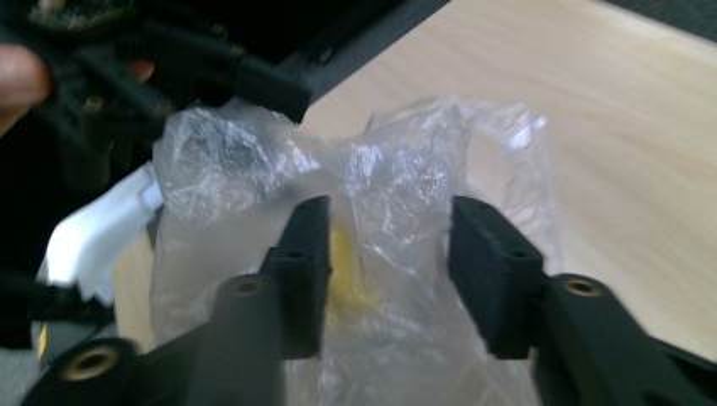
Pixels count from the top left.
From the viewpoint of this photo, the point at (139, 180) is 1.55m away.
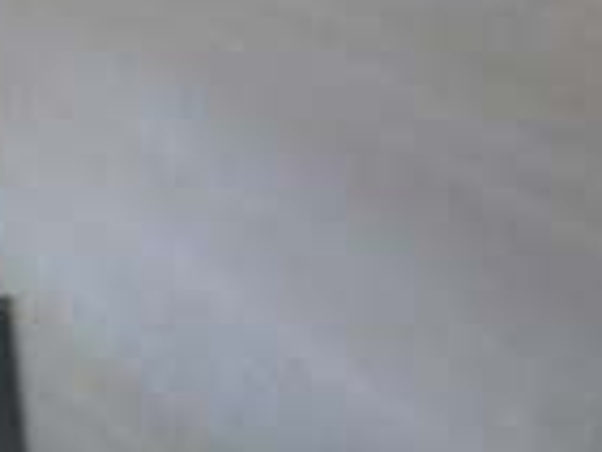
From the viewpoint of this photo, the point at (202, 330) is 0.13m away.
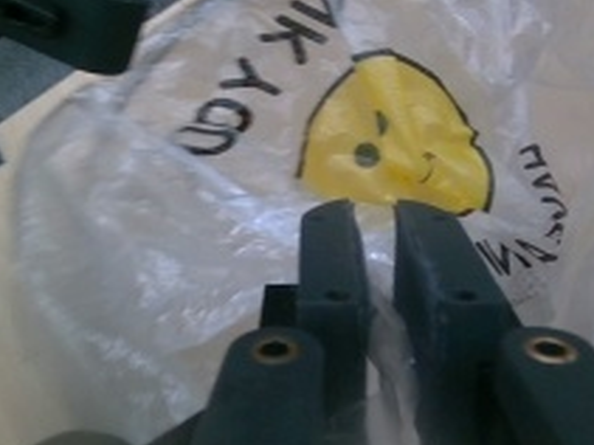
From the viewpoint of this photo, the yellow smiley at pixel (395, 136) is 0.17m away.
